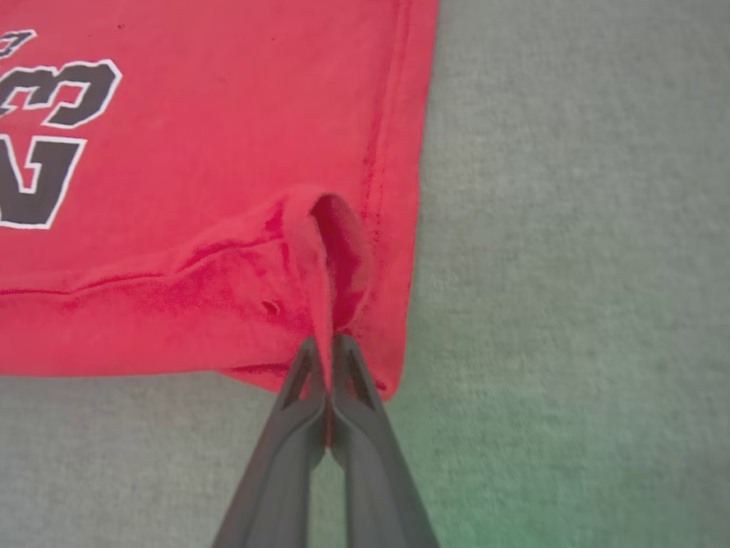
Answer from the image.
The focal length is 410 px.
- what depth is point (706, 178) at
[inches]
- 5.6 inches.
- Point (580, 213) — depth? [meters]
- 0.140 meters.
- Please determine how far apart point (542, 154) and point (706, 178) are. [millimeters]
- 53 millimeters.
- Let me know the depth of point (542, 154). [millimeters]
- 148 millimeters.
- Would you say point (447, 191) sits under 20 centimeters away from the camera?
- Yes.
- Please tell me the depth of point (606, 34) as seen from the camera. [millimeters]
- 169 millimeters.
